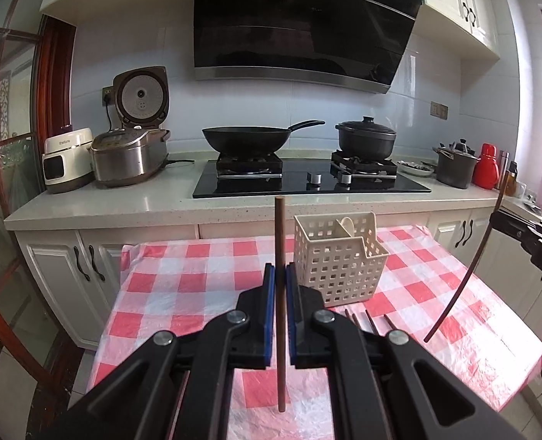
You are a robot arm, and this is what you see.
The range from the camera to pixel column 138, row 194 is 630 mm.
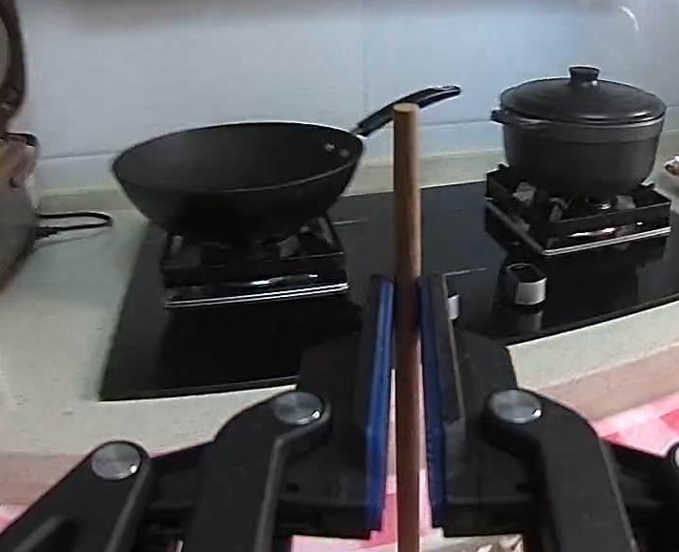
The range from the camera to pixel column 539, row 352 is 559 mm.
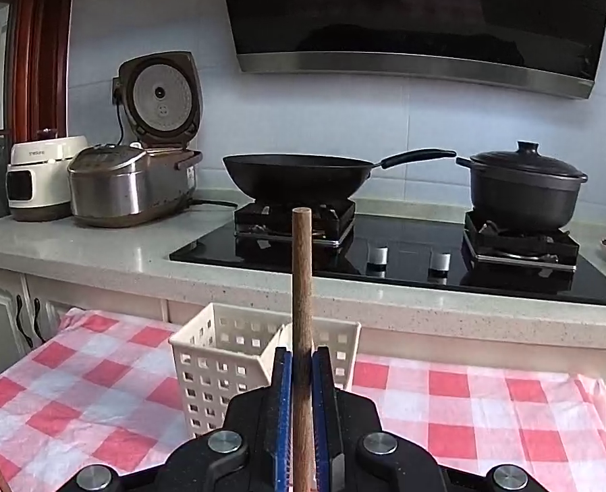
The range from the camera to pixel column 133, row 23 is 1146 mm.
